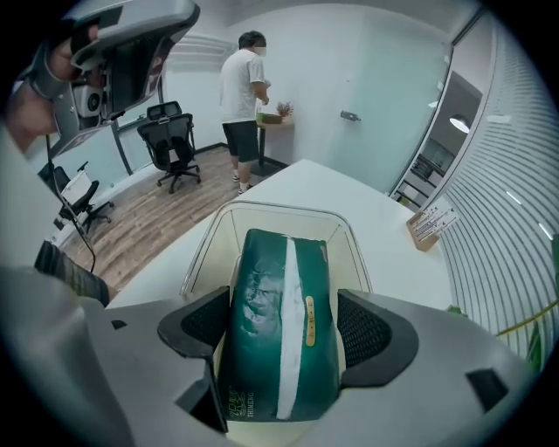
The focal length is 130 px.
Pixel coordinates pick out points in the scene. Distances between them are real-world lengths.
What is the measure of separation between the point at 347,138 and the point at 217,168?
1965mm

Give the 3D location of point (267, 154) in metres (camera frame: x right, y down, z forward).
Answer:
(-0.226, -1.229, 2.194)

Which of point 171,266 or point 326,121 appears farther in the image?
point 326,121

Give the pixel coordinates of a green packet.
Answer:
[279, 333]

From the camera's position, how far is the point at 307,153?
1.772 meters

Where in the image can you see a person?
[240,88]

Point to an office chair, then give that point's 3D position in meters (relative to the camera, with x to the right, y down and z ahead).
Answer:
(170, 140), at (-1.154, -0.872, 1.013)

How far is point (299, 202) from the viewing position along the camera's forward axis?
32.2 centimetres

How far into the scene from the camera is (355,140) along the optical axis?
1274 millimetres

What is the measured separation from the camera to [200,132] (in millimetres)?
2052

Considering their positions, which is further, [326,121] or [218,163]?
[218,163]

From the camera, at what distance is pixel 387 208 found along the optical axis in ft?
1.235

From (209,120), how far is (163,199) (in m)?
1.868

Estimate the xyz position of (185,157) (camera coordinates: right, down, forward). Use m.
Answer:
(-1.124, -0.785, 1.272)

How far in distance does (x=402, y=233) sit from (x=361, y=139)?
1.480 m

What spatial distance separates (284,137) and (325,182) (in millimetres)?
1860

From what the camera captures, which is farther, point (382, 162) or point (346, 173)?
point (346, 173)

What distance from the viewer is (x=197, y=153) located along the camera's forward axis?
225.5cm

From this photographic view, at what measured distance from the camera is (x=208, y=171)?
1.871 metres

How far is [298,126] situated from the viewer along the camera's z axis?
1.605 m

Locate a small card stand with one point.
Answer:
(430,226)
